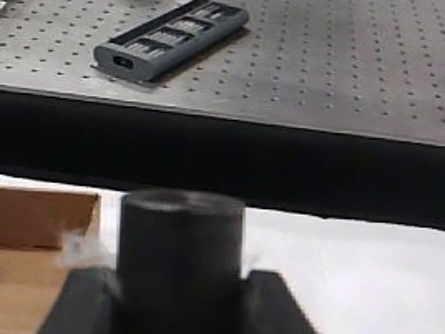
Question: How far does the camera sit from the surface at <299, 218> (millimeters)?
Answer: The camera is 669 millimeters from the surface at <299, 218>.

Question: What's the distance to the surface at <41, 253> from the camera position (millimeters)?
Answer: The camera is 589 millimeters from the surface at <41, 253>.

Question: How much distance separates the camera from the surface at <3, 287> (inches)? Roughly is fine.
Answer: Looks like 22 inches.

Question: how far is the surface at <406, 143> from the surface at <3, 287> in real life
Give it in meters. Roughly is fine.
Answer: Estimated: 0.35 meters.

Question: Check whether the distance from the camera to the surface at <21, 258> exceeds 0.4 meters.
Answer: yes

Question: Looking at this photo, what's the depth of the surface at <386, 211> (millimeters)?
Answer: It's roughly 716 millimeters from the lens.

